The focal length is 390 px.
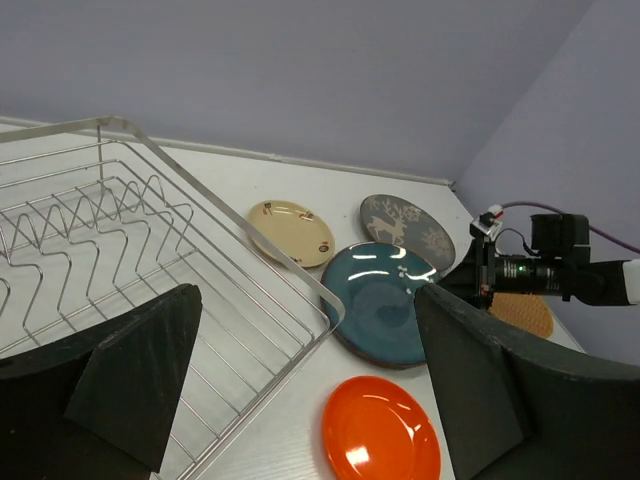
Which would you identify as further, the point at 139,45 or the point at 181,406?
the point at 139,45

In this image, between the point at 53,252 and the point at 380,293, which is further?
the point at 380,293

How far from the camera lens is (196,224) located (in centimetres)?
58.8

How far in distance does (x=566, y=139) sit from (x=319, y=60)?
56.7 cm

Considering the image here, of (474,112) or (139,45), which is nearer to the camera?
(139,45)

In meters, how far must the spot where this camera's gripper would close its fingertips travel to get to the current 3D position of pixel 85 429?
0.09

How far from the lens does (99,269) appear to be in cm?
46.6

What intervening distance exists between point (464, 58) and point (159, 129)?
62.0 centimetres

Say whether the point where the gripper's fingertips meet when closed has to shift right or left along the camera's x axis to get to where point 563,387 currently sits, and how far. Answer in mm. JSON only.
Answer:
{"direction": "right", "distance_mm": 42}

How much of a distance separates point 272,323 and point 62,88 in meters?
0.49

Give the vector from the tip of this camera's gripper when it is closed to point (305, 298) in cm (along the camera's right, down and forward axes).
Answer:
(-2.0, 6.1, 42.9)

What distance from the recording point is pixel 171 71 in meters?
0.63

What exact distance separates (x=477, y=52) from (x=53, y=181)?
80.2 cm

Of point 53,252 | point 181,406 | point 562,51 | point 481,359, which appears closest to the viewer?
point 481,359

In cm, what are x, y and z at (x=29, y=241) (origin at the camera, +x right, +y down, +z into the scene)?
(-34.3, -0.5, 45.2)

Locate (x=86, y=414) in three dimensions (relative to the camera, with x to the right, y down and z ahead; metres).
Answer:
(-0.047, 0.034, 0.077)

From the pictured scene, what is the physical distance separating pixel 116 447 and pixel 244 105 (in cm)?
71.1

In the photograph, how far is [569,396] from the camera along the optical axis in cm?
5.6

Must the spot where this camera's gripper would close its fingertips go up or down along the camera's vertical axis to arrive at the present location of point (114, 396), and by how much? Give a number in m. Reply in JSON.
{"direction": "down", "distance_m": 0.018}

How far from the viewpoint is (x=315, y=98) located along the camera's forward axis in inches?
29.90

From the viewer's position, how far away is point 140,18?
1.842 ft

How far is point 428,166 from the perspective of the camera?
3.347 feet

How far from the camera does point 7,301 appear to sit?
0.37 meters

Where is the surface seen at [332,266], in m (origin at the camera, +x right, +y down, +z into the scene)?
(0.015, 0.032, 0.606)

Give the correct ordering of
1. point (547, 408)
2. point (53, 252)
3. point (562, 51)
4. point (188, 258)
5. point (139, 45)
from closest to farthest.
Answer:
1. point (547, 408)
2. point (53, 252)
3. point (188, 258)
4. point (139, 45)
5. point (562, 51)

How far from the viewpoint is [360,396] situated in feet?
1.59

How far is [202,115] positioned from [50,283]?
40.4 cm
